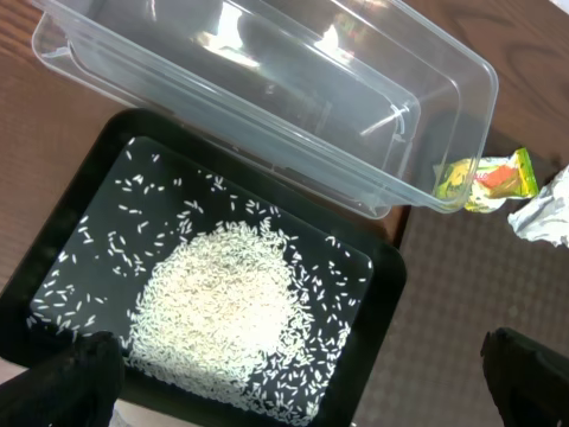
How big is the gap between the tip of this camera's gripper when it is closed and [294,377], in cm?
26.6

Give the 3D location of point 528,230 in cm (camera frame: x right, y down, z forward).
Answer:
(28.0, 2.0, 42.9)

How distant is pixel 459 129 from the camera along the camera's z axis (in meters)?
0.318

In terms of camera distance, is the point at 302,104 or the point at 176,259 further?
the point at 302,104

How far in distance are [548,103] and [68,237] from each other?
545 millimetres

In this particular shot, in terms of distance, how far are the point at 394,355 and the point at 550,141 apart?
1.095 feet

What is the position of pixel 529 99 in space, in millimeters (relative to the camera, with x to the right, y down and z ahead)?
(301, -141, 457)

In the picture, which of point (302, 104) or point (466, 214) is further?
point (466, 214)

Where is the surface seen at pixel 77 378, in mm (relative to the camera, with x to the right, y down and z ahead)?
(-44, 35, 82)

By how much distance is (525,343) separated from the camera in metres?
0.077

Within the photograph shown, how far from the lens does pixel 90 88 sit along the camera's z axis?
30.7 cm

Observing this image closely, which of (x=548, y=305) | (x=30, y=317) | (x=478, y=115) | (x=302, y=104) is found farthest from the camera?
(x=548, y=305)

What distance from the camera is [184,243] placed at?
1.038 feet

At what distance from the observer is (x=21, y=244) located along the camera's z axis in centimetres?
28.4

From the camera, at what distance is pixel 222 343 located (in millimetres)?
320

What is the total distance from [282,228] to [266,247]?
0.023 meters

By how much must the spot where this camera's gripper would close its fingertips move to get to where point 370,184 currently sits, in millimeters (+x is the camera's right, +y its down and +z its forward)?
(63, -56, 197)

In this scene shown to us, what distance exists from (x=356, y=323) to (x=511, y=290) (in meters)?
0.201

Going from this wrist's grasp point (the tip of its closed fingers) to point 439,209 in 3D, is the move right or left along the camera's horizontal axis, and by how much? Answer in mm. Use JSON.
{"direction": "right", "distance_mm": 111}

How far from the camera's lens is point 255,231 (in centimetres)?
33.6

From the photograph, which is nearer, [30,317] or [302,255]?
[30,317]

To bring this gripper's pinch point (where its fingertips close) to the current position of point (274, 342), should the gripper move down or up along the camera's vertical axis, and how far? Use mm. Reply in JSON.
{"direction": "down", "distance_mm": 77}

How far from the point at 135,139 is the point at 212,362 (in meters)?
0.190

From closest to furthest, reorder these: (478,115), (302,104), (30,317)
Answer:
(30,317) < (478,115) < (302,104)

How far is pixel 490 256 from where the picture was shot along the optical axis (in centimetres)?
41.7

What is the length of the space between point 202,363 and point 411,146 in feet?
0.911

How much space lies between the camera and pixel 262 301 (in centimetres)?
33.3
